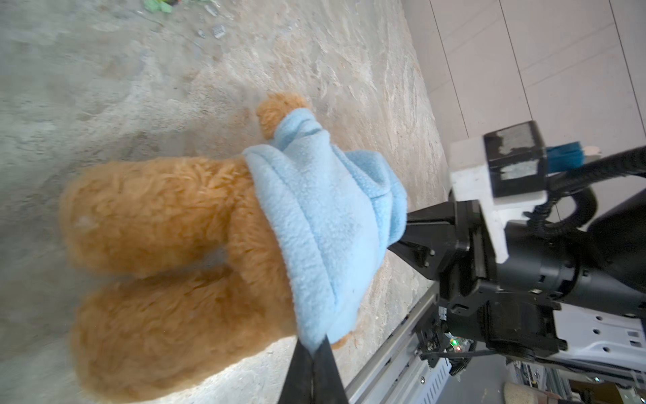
Could you tell me how far apart the hoodie hem @ (x=316, y=335) and point (x=168, y=325) really are, in cm? Roughly is fine. -> approx. 7 centimeters
how far point (x=432, y=94) from point (x=549, y=347)
Measure in cm. Roughly is fine. -> approx. 59 centimeters
For this image, determine the depth of the hoodie hem @ (x=316, y=335). Measure in cm. Roughly is fine. -> approx. 7 centimeters
Estimate how far point (x=433, y=388) lies from point (x=248, y=68) in the physical scene. Measure in cm. Roughly is fine. -> approx. 52 centimeters
What's the z-distance of point (x=569, y=45) from the camera, in cm? Roughly is fine. -> approx. 46 centimeters
I'd like the distance from the camera to point (x=433, y=388). Measure in cm. Roughly is fine. -> approx. 37 centimeters
I need the actual distance from point (x=569, y=45) to point (x=293, y=268), not the on-screen one. Measure in cm. Roughly is fine. -> approx. 73 centimeters
Which is nearer to the camera, would you say: point (x=293, y=268) or point (x=549, y=347)? -> point (x=293, y=268)
